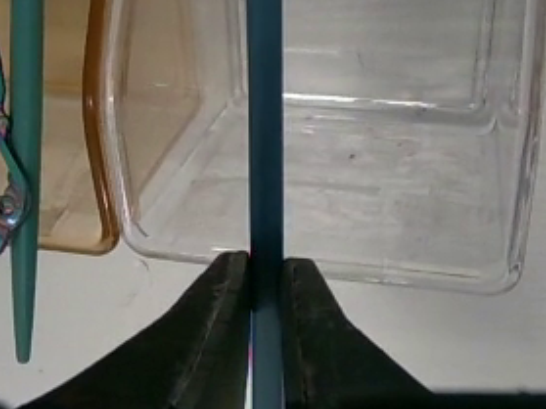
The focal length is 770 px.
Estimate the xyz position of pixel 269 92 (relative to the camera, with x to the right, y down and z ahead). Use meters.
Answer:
(-0.001, -0.020, 0.137)

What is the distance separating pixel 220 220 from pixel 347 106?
5.6 centimetres

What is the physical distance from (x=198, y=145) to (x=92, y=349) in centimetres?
9.8

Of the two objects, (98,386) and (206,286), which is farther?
(206,286)

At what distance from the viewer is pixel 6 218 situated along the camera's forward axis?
16.0 centimetres

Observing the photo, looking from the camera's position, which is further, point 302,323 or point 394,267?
point 394,267

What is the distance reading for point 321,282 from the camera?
0.128 metres

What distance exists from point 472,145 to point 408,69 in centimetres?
2.7

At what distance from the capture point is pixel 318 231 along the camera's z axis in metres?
0.226

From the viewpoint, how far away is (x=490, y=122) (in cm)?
19.6

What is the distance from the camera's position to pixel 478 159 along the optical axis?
0.202 m

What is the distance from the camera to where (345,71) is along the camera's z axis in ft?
0.650

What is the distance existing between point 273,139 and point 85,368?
62 mm

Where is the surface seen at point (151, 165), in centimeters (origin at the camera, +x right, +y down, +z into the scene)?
(-3.6, -1.2, 22.9)

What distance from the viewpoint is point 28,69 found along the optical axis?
0.158m

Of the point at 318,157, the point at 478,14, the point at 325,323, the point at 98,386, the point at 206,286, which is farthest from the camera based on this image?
the point at 318,157

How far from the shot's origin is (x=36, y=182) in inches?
6.40

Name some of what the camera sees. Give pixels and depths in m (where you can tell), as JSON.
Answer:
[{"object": "clear bin", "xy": [353, 173]}, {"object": "teal handle", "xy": [30, 36], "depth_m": 0.157}]
